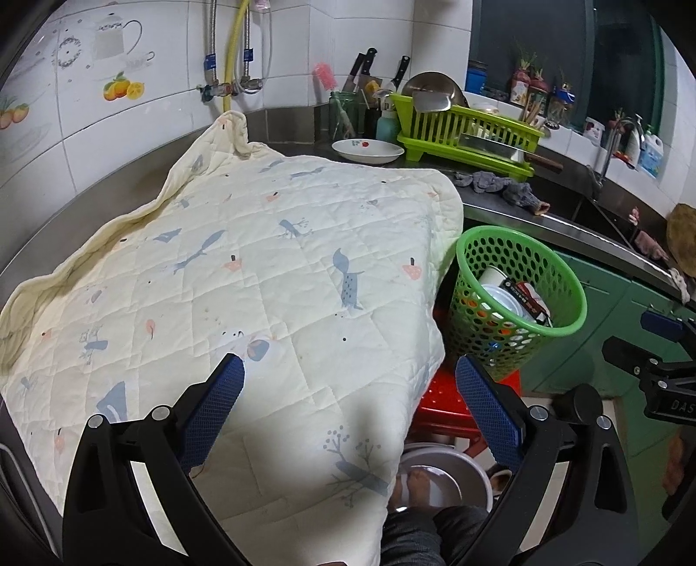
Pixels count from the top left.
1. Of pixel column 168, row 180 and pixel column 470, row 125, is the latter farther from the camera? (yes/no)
Yes
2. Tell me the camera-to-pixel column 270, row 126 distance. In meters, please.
0.737 m
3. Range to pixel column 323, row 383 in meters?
0.202 m
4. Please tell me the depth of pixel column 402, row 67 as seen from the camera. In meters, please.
0.698 m
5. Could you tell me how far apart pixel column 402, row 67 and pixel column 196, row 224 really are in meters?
0.839 m
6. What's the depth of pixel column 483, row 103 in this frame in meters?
0.608 m
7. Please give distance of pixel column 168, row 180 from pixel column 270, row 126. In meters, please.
0.473 m
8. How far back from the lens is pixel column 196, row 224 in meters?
0.371 m
